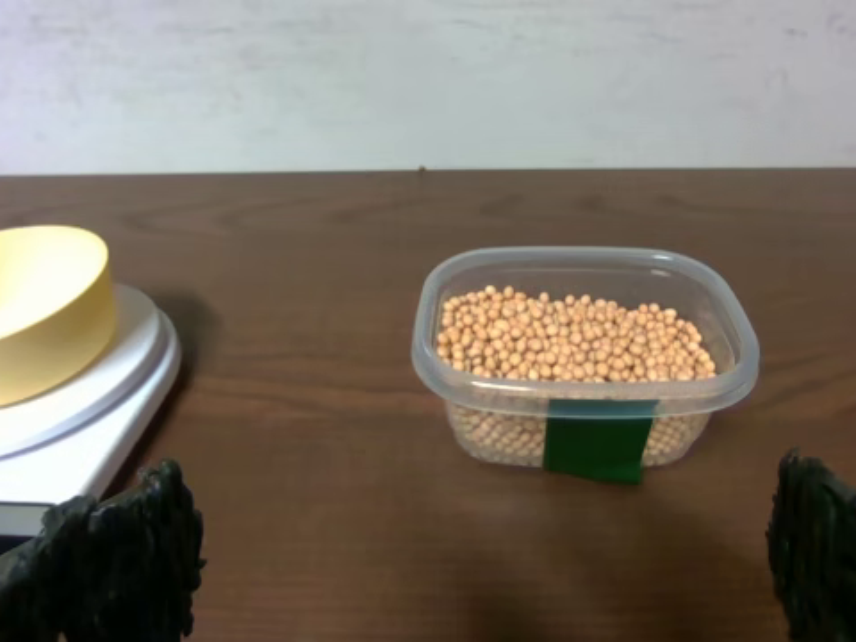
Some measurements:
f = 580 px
Input: Pretend the robot grabs the bowl located at (x=9, y=288) and brings it to the dark green label. Does the gripper carry it left or right in the frame?
Options: left | right
Output: right
Input: Gripper fingertips to the scale located at (x=6, y=460), straight line: more than 4.9 inches?
Options: Yes | No
Output: Yes
Input: Ignoring horizontal offset, is the bowl located at (x=9, y=288) down or up from the dark green label in the frame?
Options: up | down
Output: up
Input: i'm wondering: would 4 inches forward leave the fingertips short of the dark green label?
Options: No | Yes
Output: Yes
